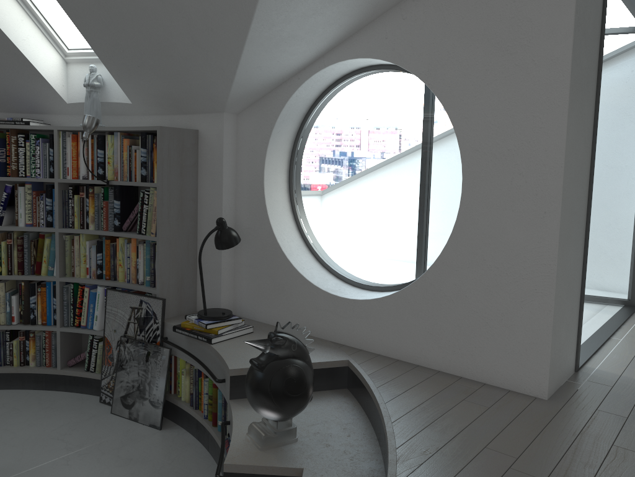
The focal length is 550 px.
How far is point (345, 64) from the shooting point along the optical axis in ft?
11.4

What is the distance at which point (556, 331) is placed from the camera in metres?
2.75

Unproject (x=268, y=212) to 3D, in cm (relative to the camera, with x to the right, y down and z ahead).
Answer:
(-34, -6, 384)

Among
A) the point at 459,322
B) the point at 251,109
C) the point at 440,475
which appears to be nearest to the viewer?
the point at 440,475

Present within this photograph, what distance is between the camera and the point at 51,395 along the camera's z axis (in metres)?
4.23

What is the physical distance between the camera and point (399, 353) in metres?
3.23

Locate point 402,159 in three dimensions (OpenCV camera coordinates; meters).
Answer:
(3.62, -2.65, 23.31)

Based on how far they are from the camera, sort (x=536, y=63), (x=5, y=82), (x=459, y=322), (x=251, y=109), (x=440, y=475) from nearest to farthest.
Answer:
1. (x=440, y=475)
2. (x=536, y=63)
3. (x=459, y=322)
4. (x=251, y=109)
5. (x=5, y=82)

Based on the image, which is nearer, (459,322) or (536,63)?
(536,63)

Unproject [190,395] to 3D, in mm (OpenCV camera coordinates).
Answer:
(-860, 1168, 3709)

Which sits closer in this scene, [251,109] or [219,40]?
[219,40]

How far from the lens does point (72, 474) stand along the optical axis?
125 inches

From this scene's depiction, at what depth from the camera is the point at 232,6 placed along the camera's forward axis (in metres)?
2.80

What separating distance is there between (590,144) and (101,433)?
3510 mm

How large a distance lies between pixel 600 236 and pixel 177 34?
994 inches

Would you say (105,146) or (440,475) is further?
(105,146)

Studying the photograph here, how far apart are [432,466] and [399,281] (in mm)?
20255

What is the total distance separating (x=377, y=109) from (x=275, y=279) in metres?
31.2

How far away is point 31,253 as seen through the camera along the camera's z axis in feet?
14.1

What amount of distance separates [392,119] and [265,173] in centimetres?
3106

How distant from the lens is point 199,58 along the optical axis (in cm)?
335

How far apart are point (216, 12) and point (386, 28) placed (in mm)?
970

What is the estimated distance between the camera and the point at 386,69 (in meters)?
3.48
